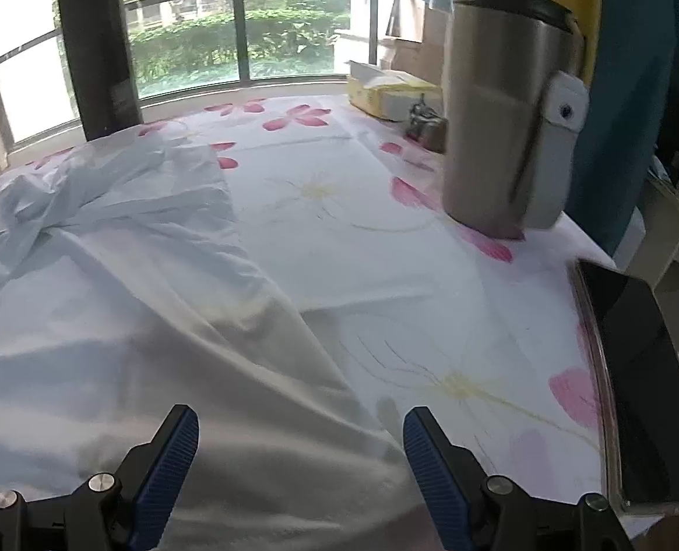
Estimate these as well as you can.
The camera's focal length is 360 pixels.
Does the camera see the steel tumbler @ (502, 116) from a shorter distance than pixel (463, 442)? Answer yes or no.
no
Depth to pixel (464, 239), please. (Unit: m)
0.225 m
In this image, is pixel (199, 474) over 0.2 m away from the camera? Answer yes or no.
no
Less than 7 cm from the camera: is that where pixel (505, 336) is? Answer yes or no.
no
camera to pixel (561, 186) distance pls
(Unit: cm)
17.8 cm
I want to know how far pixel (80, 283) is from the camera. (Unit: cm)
19.0 cm
